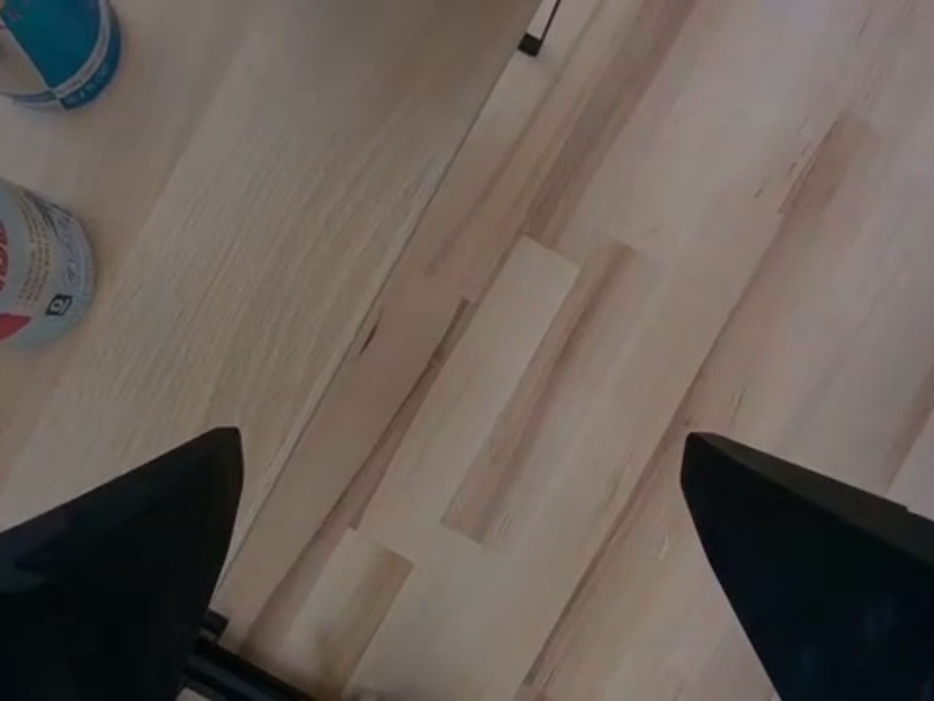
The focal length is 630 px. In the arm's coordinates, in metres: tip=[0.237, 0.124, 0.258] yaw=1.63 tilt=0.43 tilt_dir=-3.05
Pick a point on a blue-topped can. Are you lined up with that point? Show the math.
Blue-topped can: pixel (35, 47)
Spot straight below the gripper: (449, 423)
Error right in the picture ~ -0.132 m
Error up in the picture ~ 0.122 m
Picture right, in the arm's axes = (cos(yaw), sin(yaw)) = (cos(1.63), sin(1.63)) = (-0.059, 0.998)
Picture up, in the arm's axes = (-sin(yaw), cos(yaw)) = (-0.998, -0.059)
Move = error right * picture right + error up * picture up = -0.132 * (-0.059, 0.998) + 0.122 * (-0.998, -0.059) = (-0.114, -0.139) m
Target = tip + move = (0.237, 0.124) + (-0.114, -0.139) = (0.123, -0.015) m
Length of the move = sqrt((-0.114)**2 + (-0.139)**2) = 0.180 m
Lined up (within 0.02 m)? 0.180 >= 0.02, so no
